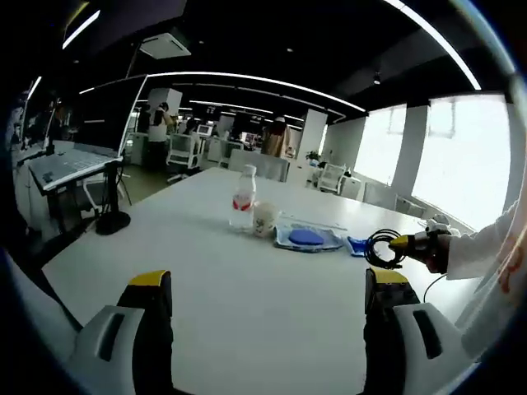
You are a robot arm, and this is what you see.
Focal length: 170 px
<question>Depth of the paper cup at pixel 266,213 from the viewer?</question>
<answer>43.3 centimetres</answer>
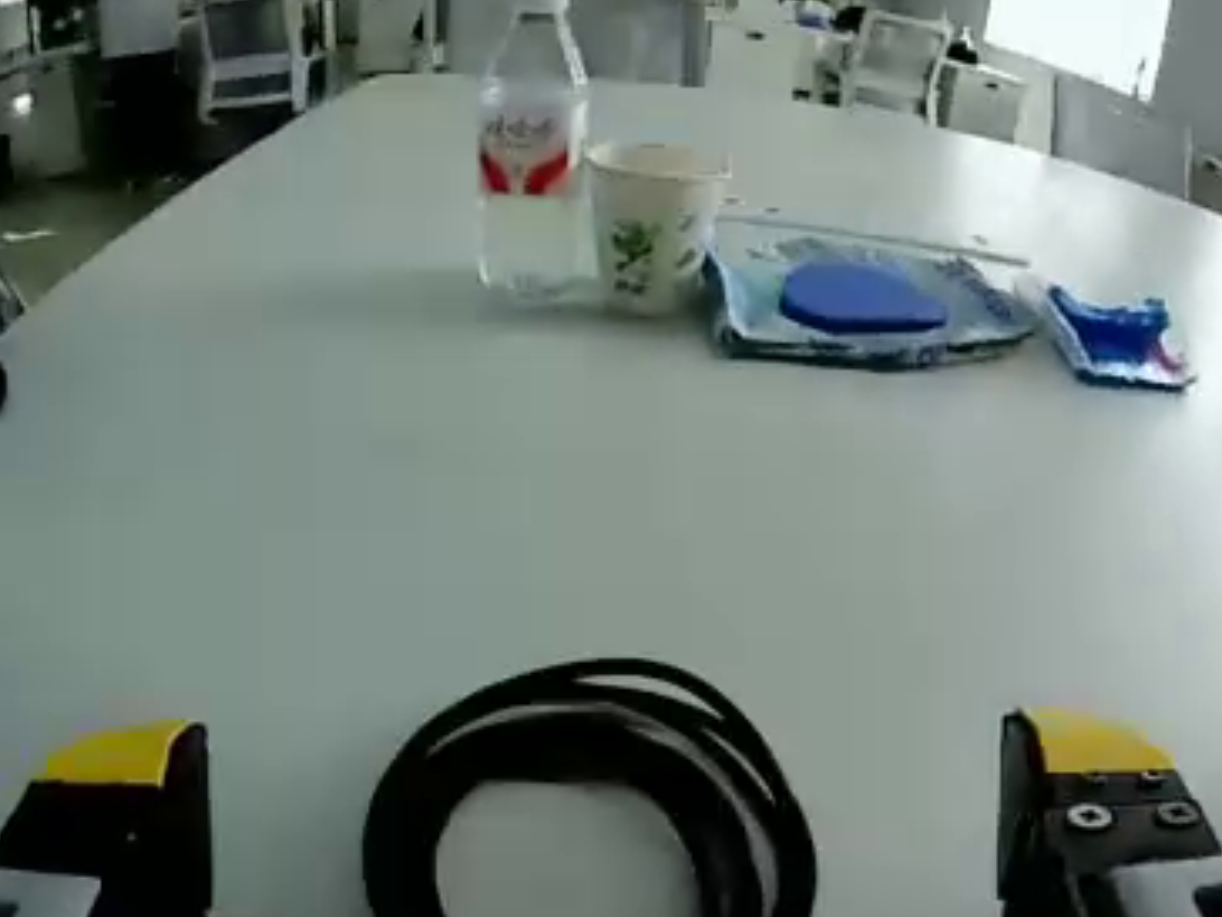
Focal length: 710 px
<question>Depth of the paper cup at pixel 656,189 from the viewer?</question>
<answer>33.0 centimetres</answer>
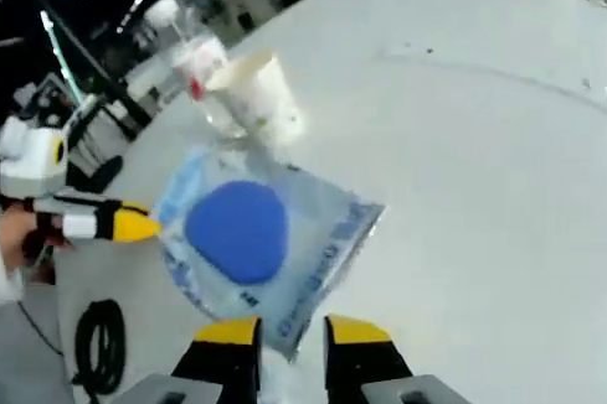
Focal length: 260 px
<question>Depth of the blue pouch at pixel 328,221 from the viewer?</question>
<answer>16.2 centimetres</answer>
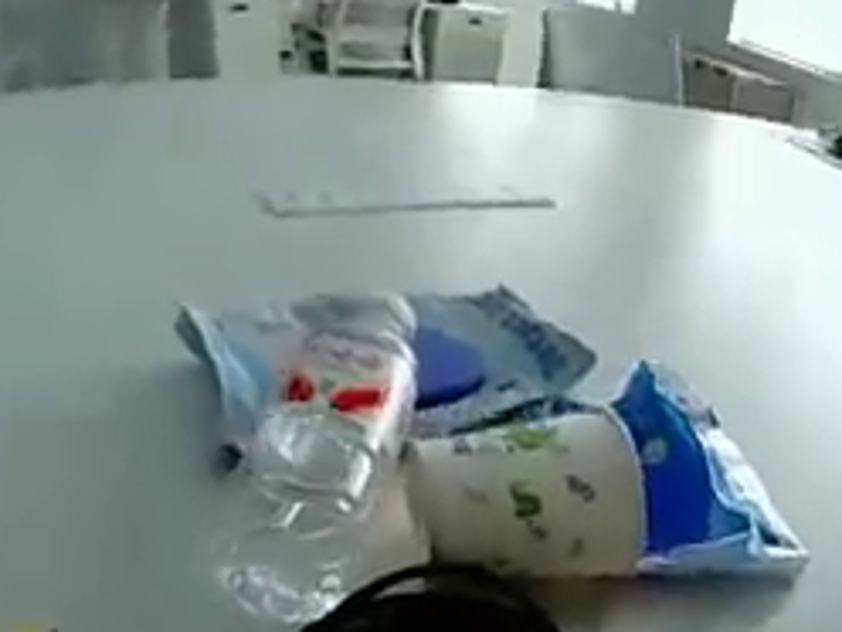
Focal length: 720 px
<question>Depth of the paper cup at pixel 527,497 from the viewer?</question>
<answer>25.1 centimetres</answer>
